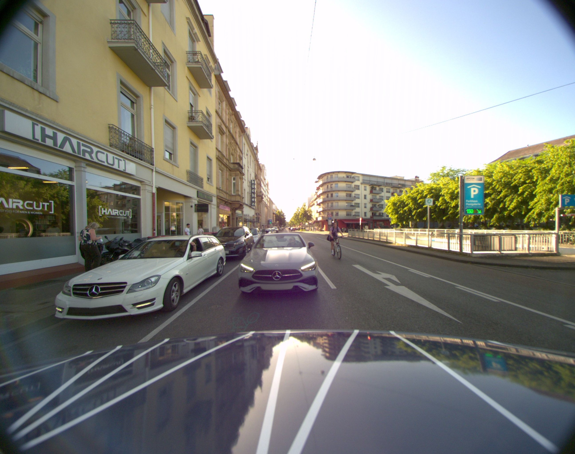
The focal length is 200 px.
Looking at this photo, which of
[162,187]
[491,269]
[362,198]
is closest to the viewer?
[491,269]

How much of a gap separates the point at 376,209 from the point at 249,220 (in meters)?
48.2

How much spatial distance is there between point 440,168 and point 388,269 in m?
45.0

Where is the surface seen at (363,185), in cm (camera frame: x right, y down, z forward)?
(2398, -1404, 6444)

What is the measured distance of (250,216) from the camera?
36.0 meters

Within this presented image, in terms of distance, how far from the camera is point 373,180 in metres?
66.2

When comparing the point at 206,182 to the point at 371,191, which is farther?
the point at 371,191

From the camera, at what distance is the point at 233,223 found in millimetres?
25536

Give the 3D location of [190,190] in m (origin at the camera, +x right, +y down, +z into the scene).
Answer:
(-6.80, -2.69, 13.92)

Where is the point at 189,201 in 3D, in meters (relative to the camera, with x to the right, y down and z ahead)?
(-6.99, -1.93, 14.23)

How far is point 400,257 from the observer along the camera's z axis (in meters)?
11.1

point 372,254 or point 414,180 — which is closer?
point 372,254

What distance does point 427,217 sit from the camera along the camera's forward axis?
3027 cm

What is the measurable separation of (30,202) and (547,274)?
21.1 metres

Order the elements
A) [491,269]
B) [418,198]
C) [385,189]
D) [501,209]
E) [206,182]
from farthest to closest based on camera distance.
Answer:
[385,189] → [418,198] → [501,209] → [206,182] → [491,269]

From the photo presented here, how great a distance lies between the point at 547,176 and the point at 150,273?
25395 mm

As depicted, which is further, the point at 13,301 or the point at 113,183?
the point at 113,183

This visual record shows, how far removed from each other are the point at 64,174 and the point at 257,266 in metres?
7.31

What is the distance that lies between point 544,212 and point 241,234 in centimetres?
2212

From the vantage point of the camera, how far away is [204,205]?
14591 millimetres

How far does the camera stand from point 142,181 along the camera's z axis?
30.8 ft

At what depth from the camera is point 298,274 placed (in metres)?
4.25

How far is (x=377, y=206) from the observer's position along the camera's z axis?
220 feet
